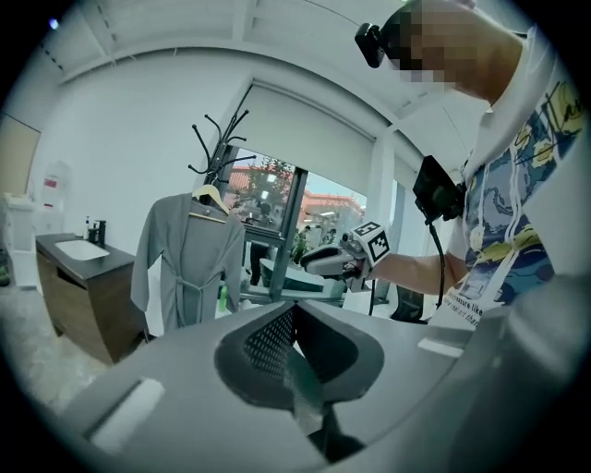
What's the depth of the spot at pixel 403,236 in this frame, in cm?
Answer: 188.3 cm
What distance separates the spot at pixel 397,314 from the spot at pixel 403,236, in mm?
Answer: 1169 mm
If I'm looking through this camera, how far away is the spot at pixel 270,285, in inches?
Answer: 51.2 in
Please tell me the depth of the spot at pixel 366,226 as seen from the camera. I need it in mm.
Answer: 312 mm
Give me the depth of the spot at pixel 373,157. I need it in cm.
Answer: 142.4 cm
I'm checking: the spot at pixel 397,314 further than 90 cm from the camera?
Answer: yes
